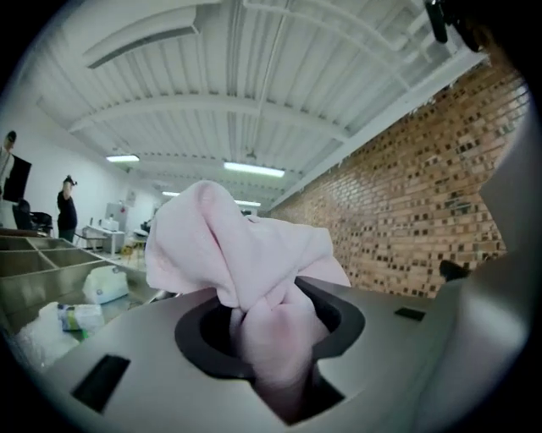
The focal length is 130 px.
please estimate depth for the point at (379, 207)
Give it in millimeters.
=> around 1066 mm
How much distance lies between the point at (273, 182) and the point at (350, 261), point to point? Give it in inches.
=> around 125.2 in
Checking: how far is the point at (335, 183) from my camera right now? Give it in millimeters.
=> around 1810 mm
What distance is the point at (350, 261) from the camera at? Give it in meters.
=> around 1.355 m
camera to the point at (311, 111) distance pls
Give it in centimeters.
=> around 139.5 cm
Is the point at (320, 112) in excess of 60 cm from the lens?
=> yes
